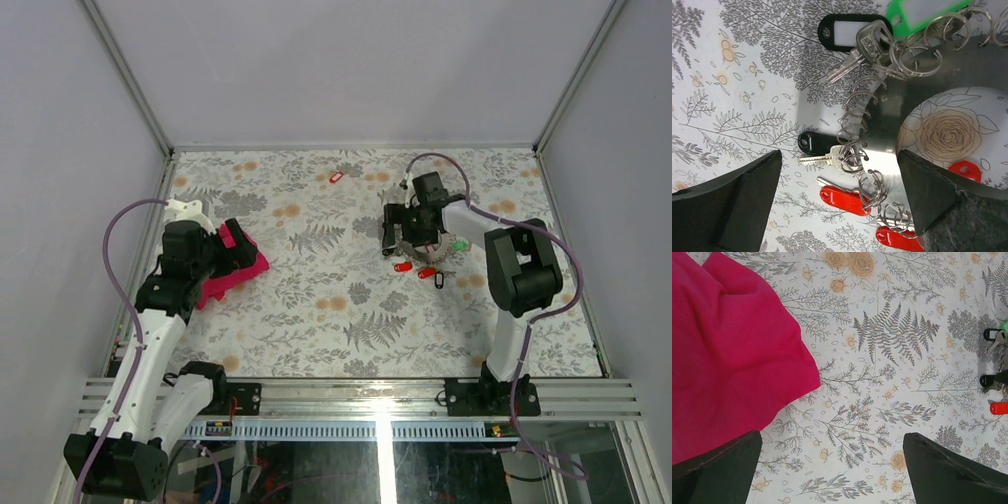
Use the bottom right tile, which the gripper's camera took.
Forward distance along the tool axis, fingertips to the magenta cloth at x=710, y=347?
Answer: ~11.5 centimetres
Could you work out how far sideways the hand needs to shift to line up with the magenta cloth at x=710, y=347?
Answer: Left by 12.0 centimetres
